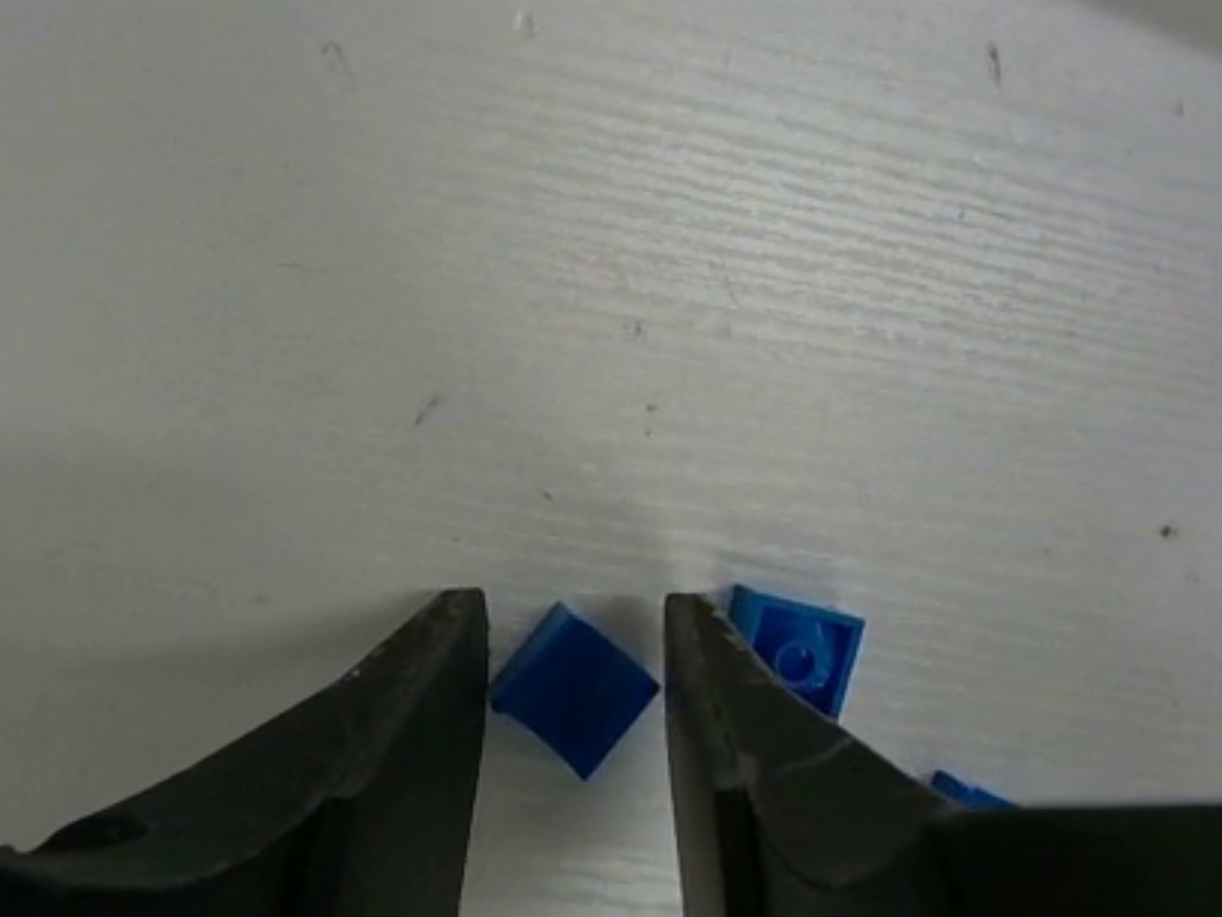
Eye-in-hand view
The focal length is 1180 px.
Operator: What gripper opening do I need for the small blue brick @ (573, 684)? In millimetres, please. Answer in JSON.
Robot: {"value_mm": 18}
